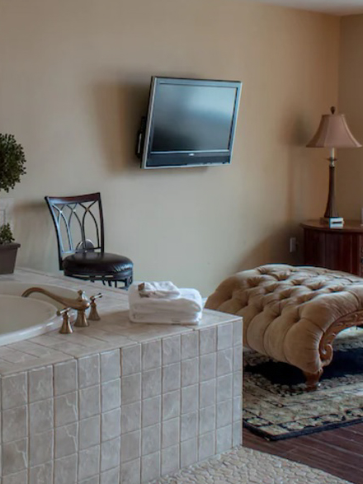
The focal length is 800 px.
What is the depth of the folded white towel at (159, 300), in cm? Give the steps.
Endpoints: (128, 296), (203, 298)
Real size ≈ 31.1 cm
Size in the image = √((203 − 128)² + (298 − 296)²) = 75 px
Distance = focal length × real size / size in the image = 800 × 31.1 / 75 = 331.7 cm
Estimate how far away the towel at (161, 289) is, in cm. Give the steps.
Endpoints: (136, 290), (178, 289)
Real size ≈ 17.9 cm
Size in the image = √((178 − 136)² + (290 − 289)²) = 42 px
Distance = focal length × real size / size in the image = 800 × 17.9 / 42 = 341.0 cm
